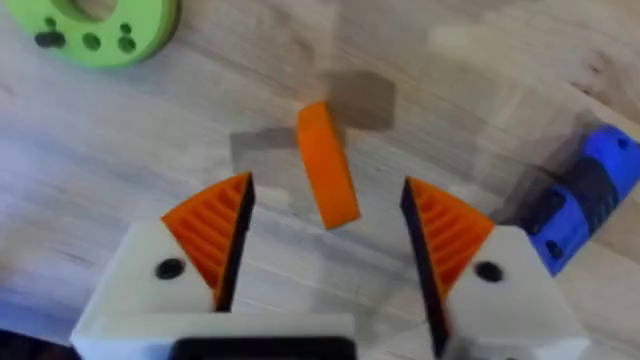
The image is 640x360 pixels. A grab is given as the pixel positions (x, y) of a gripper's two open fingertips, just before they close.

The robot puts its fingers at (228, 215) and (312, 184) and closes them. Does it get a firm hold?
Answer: No

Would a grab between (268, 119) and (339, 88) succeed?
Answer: No

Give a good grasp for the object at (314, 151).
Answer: [[289, 178], [361, 152]]

